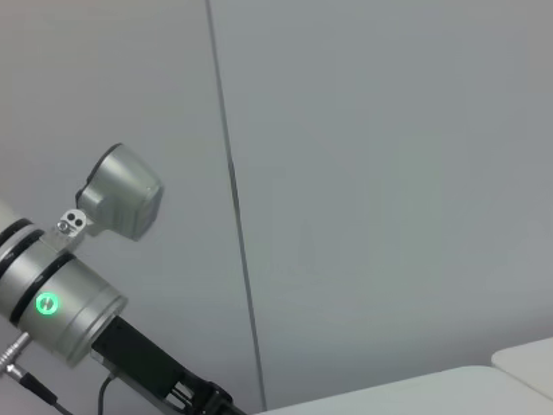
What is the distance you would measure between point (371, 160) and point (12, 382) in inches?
15.18

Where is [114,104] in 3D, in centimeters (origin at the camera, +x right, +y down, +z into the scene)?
(-14.0, -8.9, 71.2)

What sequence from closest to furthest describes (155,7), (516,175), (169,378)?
(169,378)
(155,7)
(516,175)

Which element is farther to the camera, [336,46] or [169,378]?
[336,46]

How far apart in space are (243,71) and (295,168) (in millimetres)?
101

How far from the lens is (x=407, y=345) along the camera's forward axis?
0.82 m

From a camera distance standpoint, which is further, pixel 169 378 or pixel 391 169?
pixel 391 169

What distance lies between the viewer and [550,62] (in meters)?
0.79

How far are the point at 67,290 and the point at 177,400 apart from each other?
0.09 m

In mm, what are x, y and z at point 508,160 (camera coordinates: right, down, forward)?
(227, -46, 804)

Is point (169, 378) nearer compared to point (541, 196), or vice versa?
point (169, 378)

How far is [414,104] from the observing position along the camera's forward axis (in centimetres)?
77.2

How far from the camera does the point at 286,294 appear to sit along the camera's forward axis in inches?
30.72

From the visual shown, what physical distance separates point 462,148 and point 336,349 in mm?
232

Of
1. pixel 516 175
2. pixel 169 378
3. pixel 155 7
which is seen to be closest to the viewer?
pixel 169 378

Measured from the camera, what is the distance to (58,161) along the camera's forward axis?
0.71 meters

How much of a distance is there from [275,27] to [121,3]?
0.13m

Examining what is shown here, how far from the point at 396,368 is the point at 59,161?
0.39 m

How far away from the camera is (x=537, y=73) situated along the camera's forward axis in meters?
0.79

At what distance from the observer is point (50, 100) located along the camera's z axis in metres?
0.70

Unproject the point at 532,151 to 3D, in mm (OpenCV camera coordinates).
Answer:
(252, -55, 808)

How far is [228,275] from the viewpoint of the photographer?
765 millimetres

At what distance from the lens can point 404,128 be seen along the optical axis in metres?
0.78
